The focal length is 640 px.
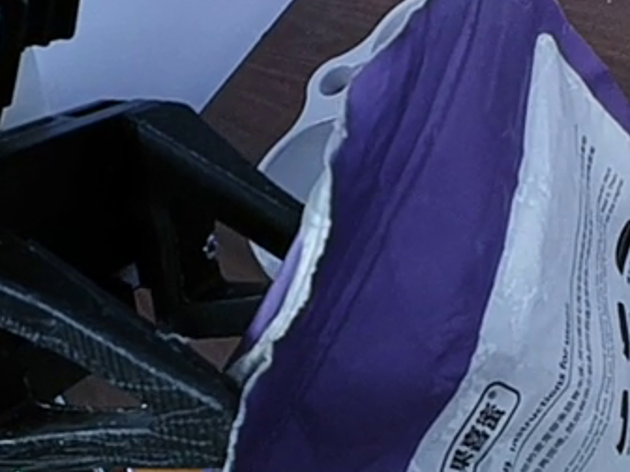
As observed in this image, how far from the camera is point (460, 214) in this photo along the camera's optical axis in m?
0.117

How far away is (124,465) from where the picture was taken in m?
0.114

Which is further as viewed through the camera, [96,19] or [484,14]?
[96,19]

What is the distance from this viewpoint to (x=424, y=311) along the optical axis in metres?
0.112

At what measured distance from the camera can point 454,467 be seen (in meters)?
0.116

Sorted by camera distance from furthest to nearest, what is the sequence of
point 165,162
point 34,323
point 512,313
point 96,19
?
1. point 96,19
2. point 165,162
3. point 512,313
4. point 34,323

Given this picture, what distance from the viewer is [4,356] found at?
0.403 feet

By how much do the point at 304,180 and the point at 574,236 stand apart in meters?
0.392

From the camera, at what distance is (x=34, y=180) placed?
136 mm

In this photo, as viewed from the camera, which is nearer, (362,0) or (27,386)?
(27,386)

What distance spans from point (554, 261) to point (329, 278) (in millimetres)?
61

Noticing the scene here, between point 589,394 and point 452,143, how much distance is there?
0.077 meters

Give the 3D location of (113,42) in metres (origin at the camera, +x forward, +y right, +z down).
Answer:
(0.670, -0.226, -0.219)

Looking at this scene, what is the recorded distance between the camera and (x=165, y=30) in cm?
70.4

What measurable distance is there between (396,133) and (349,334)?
0.035 m

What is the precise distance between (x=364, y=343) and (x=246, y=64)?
65.0cm

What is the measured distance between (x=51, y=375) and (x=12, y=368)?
0.040ft

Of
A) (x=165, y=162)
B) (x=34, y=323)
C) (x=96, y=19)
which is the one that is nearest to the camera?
(x=34, y=323)

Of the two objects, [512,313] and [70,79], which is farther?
[70,79]

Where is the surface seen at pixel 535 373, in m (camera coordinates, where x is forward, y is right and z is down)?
(0.130, 0.048, 0.030)

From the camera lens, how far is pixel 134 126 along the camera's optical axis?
154 mm

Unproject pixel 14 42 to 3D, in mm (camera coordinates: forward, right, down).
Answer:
(123, -65, -42)

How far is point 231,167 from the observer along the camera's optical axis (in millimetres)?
147
